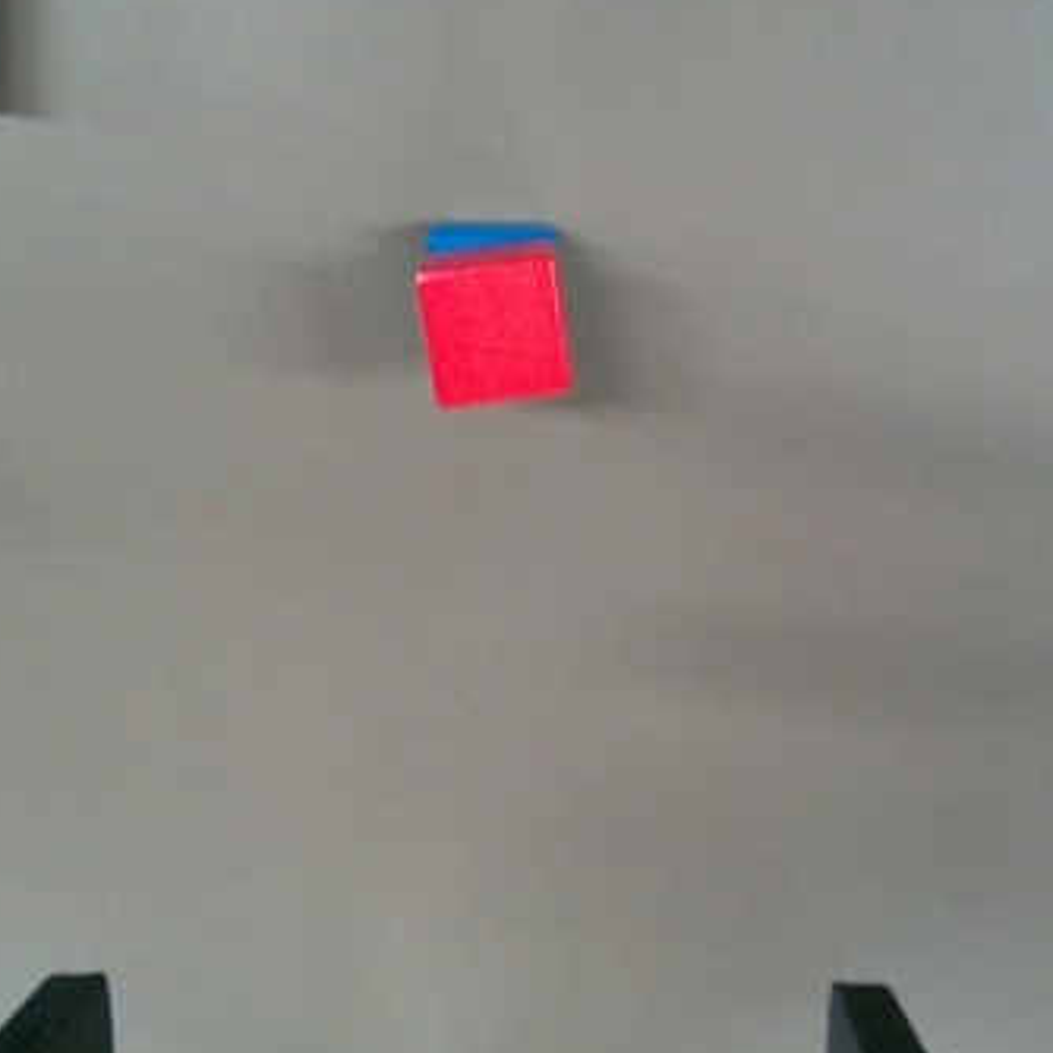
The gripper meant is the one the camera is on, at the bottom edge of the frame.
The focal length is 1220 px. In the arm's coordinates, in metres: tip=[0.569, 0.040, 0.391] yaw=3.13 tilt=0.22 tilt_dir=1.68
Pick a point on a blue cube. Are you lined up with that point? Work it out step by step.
Blue cube: pixel (490, 234)
Going straight down, the gripper lands at: (504, 412)
Offset right in the picture ≈ -0.003 m
Offset up in the picture ≈ 0.079 m
Picture right, in the arm's axes = (cos(yaw), sin(yaw)) = (cos(3.13), sin(3.13)) = (-1.000, 0.012)
Picture up, in the arm's axes = (-sin(yaw), cos(yaw)) = (-0.012, -1.000)
Move = offset right × picture right + offset up × picture up = -0.003 × (-1.000, 0.012) + 0.079 × (-0.012, -1.000) = (0.002, -0.079) m
Target = tip + move = (0.569, 0.040) + (0.002, -0.079) = (0.571, -0.039) m
Length of the move = √(0.002² + (-0.079)²) = 0.079 m
Lined up (within 0.02 m)? 0.079 ≥ 0.02, so no
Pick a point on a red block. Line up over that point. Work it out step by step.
Red block: pixel (496, 326)
Going straight down, the gripper lands at: (504, 412)
Offset right in the picture ≈ -0.001 m
Offset up in the picture ≈ 0.050 m
Picture right, in the arm's axes = (cos(yaw), sin(yaw)) = (cos(3.13), sin(3.13)) = (-1.000, 0.012)
Picture up, in the arm's axes = (-sin(yaw), cos(yaw)) = (-0.012, -1.000)
Move = offset right × picture right + offset up × picture up = -0.001 × (-1.000, 0.012) + 0.050 × (-0.012, -1.000) = (0.000, -0.050) m
Target = tip + move = (0.569, 0.040) + (0.000, -0.050) = (0.569, -0.010) m
Length of the move = √(0.000² + (-0.050)²) = 0.050 m
Lined up to begin with (within 0.02 m)? 0.050 ≥ 0.02, so no
